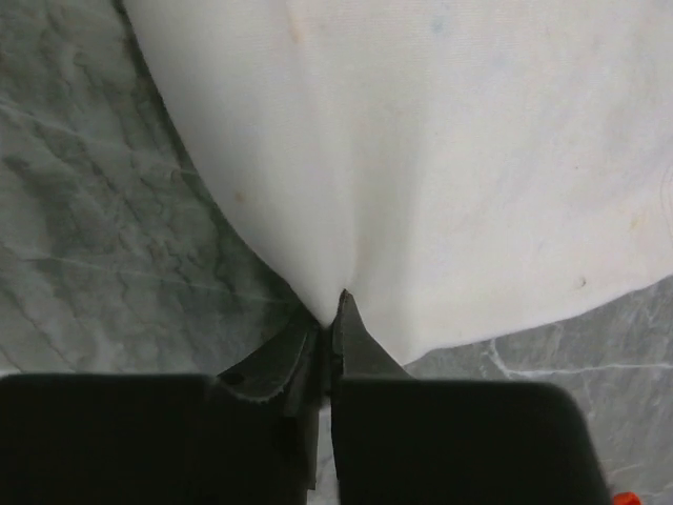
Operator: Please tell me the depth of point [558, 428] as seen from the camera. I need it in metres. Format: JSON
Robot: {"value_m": 0.031}
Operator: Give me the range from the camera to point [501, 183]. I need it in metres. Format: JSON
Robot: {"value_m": 0.149}
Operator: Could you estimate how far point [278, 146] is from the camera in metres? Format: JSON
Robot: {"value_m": 0.116}
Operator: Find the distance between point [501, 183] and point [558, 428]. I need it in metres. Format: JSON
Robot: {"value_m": 0.130}
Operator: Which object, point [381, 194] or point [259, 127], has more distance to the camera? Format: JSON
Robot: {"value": "point [381, 194]"}
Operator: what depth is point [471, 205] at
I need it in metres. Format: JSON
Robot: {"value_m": 0.149}
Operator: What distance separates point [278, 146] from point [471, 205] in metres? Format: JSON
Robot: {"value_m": 0.074}
